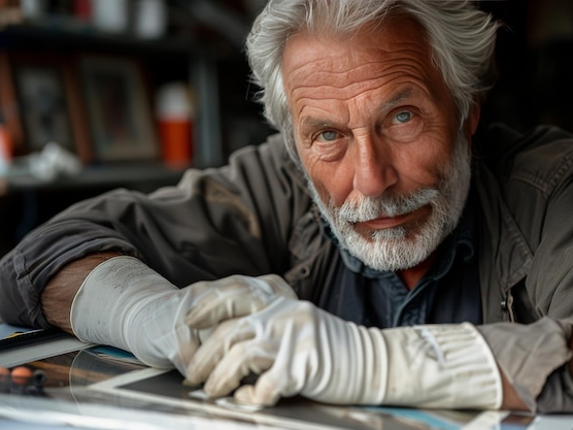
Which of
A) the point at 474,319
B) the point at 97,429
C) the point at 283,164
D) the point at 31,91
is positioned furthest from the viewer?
the point at 31,91

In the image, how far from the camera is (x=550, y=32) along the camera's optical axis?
4871mm

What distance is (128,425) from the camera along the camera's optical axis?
32.7 inches

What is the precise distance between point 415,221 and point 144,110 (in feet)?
8.76

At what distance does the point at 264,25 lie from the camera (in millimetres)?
1399

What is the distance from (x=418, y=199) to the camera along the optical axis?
1317 mm

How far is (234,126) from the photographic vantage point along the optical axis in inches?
167

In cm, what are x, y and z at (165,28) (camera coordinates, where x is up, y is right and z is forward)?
(91, -59, 362)

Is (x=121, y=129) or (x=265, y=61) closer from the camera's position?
(x=265, y=61)

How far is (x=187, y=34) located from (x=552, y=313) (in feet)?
10.0

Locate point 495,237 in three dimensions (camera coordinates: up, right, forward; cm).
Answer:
(-4, 39, 137)

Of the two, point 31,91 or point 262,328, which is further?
point 31,91

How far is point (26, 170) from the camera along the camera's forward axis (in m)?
2.95

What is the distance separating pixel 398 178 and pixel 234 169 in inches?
19.1

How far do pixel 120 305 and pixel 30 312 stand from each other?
0.29 metres

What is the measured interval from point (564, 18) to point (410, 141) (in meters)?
4.05

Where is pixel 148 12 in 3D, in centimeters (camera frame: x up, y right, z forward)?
(96, -65, 353)

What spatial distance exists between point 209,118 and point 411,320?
2717 mm

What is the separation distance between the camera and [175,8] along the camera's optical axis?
12.9 feet

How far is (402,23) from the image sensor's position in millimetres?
1314

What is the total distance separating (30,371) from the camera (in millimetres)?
1007

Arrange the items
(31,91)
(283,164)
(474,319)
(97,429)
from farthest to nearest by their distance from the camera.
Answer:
(31,91)
(283,164)
(474,319)
(97,429)

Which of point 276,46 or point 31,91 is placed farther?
point 31,91
